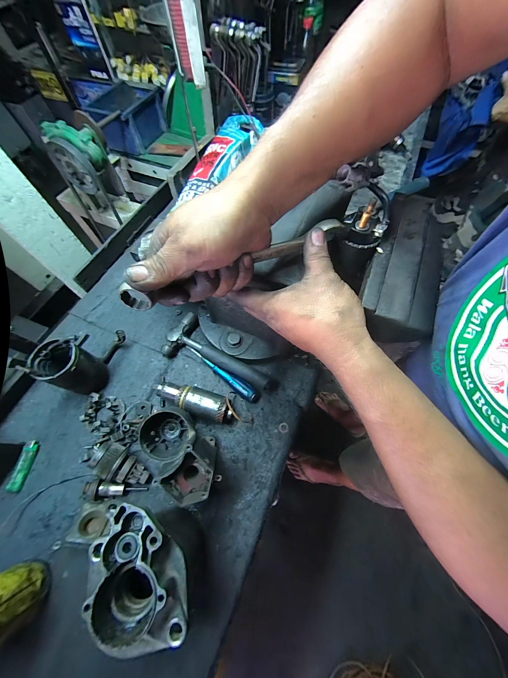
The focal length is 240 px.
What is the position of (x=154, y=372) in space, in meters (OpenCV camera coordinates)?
(-0.208, 0.069, 0.500)

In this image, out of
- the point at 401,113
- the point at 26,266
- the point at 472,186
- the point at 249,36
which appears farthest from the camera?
the point at 472,186

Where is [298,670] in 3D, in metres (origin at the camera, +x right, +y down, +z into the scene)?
(0.164, 1.206, 0.871)

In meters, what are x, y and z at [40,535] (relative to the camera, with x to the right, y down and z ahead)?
(-0.341, 0.314, 0.381)

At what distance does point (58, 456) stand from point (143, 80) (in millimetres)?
1437

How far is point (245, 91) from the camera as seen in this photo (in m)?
0.66

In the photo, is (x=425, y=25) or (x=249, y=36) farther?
(x=249, y=36)

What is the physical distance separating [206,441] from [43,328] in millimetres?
664

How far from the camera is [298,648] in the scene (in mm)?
904

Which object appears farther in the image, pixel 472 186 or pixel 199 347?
pixel 472 186

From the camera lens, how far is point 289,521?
3.675 feet

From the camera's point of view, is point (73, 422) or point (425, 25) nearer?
point (425, 25)

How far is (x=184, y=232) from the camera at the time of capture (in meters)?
0.18

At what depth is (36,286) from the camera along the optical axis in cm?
84.7

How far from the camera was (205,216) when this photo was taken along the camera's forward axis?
184 millimetres

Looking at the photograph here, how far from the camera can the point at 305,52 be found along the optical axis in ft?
2.59

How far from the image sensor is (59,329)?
0.54m

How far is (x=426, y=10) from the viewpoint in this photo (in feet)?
0.59

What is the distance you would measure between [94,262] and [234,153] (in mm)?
426

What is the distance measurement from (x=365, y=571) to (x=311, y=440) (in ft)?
1.84

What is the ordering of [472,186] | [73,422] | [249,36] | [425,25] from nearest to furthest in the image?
[425,25] < [73,422] < [249,36] < [472,186]

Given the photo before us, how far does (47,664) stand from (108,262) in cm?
70.4

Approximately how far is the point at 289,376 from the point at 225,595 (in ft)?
1.17
